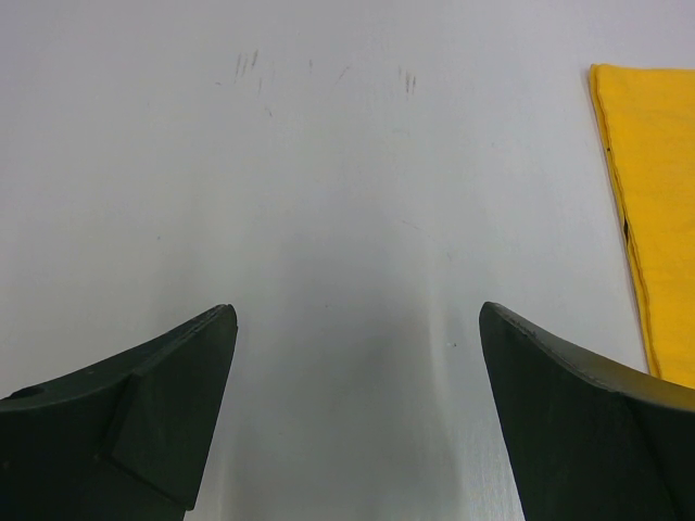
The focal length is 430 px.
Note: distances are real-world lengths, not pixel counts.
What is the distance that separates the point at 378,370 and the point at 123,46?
0.764ft

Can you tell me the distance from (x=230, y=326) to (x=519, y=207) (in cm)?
14.5

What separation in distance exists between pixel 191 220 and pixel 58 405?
145 mm

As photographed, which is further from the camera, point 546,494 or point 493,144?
point 493,144

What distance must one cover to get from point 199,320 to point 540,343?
9.5cm

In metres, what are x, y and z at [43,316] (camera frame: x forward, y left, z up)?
(0.182, 0.134, -0.024)

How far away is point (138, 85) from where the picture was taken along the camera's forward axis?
0.232m

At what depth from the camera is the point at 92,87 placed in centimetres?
23.1

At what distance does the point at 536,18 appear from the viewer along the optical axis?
0.839 ft

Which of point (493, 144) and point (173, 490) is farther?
point (493, 144)

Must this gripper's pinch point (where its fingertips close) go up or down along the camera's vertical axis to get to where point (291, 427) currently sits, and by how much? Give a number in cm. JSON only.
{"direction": "down", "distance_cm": 4.6}

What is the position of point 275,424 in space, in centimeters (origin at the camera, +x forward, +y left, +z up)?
(16.7, 3.1, -6.5)

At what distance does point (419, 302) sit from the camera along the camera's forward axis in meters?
0.187

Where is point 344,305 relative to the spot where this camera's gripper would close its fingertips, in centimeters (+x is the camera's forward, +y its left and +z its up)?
(3.7, 0.5, 0.0)

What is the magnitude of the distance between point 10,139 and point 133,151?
0.066 metres

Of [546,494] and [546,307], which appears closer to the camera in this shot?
[546,494]

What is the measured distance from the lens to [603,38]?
250 millimetres

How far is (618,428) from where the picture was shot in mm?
69

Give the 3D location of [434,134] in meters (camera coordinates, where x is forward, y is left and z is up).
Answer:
(0.221, -0.043, 0.066)

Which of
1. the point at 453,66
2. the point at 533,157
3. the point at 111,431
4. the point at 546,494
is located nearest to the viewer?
the point at 111,431

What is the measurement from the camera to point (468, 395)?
17.2 centimetres

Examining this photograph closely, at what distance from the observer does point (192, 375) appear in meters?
0.112

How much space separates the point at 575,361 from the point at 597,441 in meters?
0.019

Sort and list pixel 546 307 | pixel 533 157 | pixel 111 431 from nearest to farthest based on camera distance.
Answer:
pixel 111 431 < pixel 546 307 < pixel 533 157

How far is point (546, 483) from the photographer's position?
97mm

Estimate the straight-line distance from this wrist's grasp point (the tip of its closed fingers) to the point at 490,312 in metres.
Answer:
0.045

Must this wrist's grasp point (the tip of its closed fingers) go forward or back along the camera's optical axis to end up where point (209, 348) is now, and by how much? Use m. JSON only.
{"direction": "back", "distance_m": 0.025}
